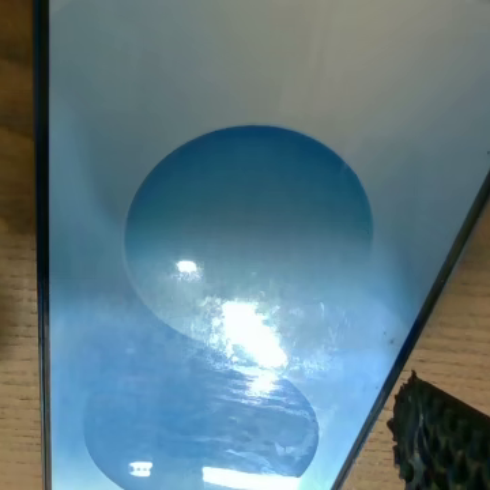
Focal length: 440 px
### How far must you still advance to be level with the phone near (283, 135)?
0.3 inches in the pointing direction.

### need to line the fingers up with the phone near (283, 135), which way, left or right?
I'd say right.

